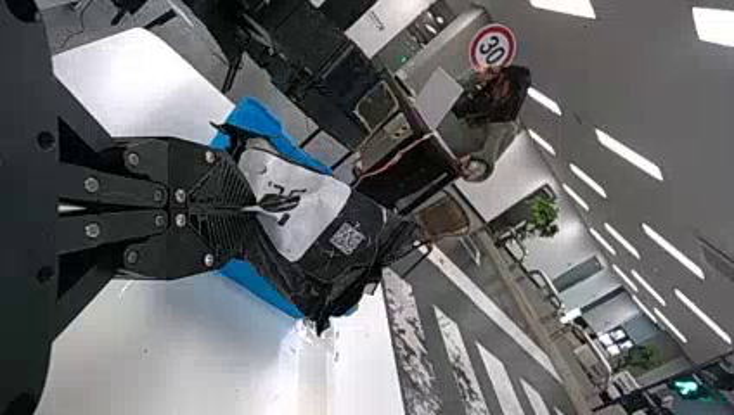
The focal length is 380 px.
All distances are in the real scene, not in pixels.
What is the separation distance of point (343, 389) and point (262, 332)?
12.8 centimetres

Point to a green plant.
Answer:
[544, 215]

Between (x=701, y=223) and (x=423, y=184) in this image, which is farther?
(x=701, y=223)

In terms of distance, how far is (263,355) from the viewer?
399 millimetres

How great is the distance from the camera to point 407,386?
2.080 metres

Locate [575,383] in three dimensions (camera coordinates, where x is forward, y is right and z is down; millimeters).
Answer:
(5837, 3173, 2781)

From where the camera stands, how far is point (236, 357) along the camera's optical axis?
1.212ft

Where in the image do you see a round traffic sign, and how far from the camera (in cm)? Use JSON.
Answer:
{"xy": [494, 47], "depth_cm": 347.2}

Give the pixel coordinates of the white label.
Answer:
(295,203)

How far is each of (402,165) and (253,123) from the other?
61.72 inches

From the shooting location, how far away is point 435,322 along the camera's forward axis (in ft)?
9.787

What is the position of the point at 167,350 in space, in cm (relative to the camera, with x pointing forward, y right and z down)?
(31.7, -17.5, 12.3)

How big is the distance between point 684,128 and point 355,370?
431.7 cm

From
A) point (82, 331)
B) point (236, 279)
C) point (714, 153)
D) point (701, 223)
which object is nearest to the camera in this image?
point (82, 331)

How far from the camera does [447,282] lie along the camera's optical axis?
13.239ft

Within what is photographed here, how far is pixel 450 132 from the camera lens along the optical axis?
2.122 meters

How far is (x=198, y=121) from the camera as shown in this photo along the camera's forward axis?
57.7cm

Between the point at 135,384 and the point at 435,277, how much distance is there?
3662mm

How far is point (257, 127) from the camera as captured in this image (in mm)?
607

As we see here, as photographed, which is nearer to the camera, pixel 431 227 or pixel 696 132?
pixel 431 227
